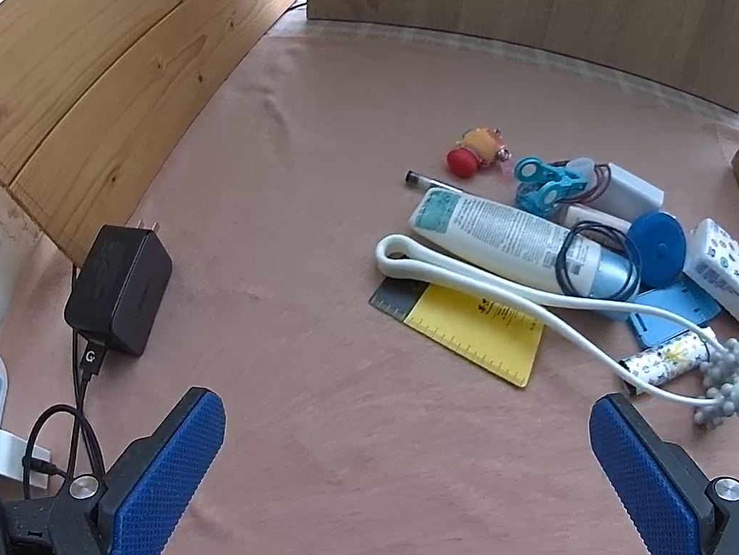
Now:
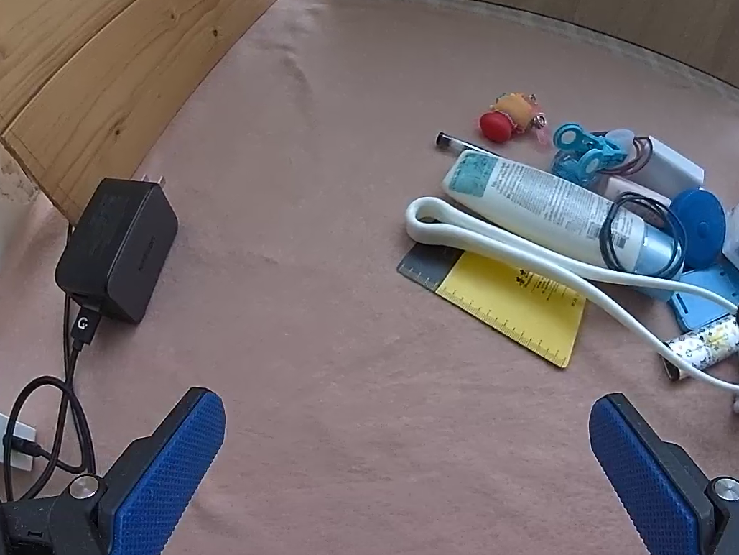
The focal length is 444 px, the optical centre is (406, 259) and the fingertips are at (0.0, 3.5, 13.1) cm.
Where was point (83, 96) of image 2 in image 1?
[81, 149]
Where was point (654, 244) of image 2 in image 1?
[610, 269]
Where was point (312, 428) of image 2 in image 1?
[291, 447]
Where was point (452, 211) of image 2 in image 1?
[417, 247]
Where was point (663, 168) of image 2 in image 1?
[623, 193]
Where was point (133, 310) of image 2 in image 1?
[134, 344]
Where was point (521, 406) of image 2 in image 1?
[482, 422]
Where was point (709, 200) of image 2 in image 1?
[667, 222]
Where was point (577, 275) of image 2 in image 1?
[534, 303]
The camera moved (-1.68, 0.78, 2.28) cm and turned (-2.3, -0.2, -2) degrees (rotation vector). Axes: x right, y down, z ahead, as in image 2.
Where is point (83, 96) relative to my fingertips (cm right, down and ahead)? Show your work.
Same point in image 1: (81, 149)
Lens distortion: too large to triangulate
Depth by eye ~ 19.2 cm
Right of the camera ~ -18.6 cm
Down from the camera ~ -9.3 cm
From the fingertips = (right, down, depth) - fingertips = (-18.6, -9.3, 19.2) - (0.0, 3.5, 13.1) = (-18.6, -12.8, 6.1) cm
Between the fingers? no
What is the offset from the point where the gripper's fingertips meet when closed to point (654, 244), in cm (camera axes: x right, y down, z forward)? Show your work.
Same point in image 1: (610, 269)
Lens distortion: too large to triangulate
Depth by eye ~ 20.7 cm
Right of the camera ~ 13.0 cm
Down from the camera ~ -0.8 cm
From the fingertips = (right, down, depth) - fingertips = (13.0, -0.8, 20.7) - (0.0, 3.5, 13.1) = (13.0, -4.3, 7.6) cm
Between the fingers? no
